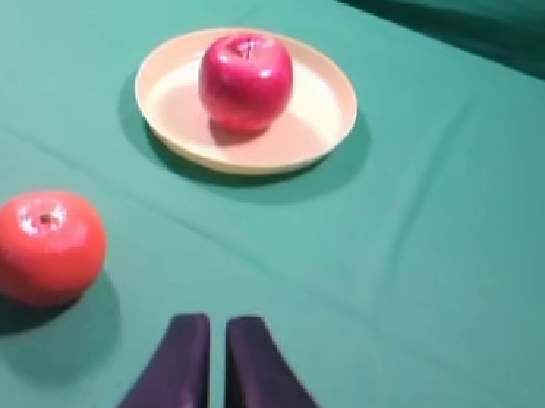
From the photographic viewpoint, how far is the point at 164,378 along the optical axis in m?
0.095

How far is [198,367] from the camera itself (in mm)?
98

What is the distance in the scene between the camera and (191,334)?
4.29 inches

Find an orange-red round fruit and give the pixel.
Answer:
(46,247)

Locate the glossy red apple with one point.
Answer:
(243, 79)

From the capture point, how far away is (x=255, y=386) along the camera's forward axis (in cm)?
9.4

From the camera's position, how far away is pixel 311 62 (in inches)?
26.59

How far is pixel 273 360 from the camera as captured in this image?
10.2 cm

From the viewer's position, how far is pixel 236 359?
101 millimetres

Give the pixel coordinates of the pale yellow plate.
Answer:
[324,111]
